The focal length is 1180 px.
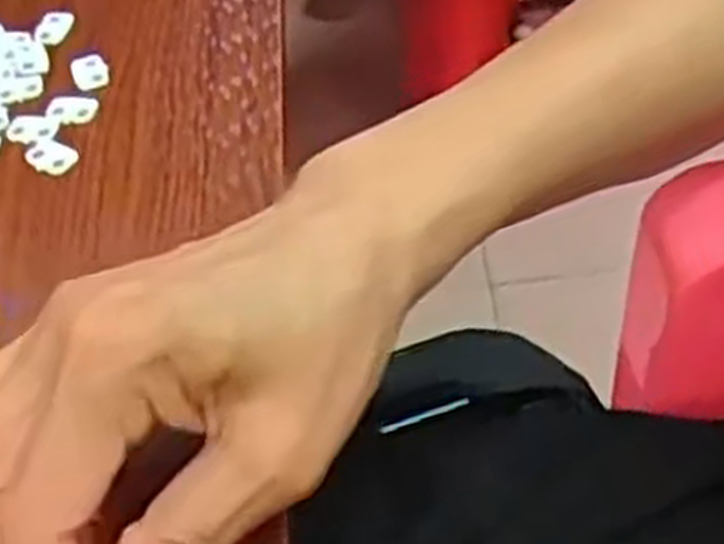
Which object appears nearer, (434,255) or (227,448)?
(227,448)

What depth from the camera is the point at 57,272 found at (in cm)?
40.9

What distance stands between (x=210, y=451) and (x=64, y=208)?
0.164m

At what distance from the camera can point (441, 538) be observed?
18.72 inches

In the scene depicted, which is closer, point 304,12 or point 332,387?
point 332,387

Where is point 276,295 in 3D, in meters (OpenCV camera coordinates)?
(-0.021, 0.005, 0.286)

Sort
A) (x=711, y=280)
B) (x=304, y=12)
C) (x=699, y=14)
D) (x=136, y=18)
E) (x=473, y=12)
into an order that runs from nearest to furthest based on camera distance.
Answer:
(x=699, y=14) → (x=711, y=280) → (x=136, y=18) → (x=473, y=12) → (x=304, y=12)

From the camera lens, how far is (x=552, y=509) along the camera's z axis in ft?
1.551

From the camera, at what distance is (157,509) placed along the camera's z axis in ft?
0.937

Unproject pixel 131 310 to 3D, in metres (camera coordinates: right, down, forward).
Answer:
(-0.053, 0.009, 0.274)

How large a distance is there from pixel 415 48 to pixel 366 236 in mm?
940

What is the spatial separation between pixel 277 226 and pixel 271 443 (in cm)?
5.8

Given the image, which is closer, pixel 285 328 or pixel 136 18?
pixel 285 328

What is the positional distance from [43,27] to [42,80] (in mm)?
30

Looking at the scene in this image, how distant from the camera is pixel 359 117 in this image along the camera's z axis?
1203 millimetres

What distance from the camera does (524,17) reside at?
1.025 metres

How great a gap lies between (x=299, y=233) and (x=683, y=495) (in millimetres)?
231

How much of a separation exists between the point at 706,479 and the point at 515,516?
7.5 cm

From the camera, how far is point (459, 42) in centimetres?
116.3

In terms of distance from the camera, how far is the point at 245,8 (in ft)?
1.579

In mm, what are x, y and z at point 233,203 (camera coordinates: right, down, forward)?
(-46, -25, 421)

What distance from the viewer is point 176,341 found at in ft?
0.892

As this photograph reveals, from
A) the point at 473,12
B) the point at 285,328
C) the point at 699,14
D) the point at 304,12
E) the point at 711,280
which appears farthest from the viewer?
the point at 304,12
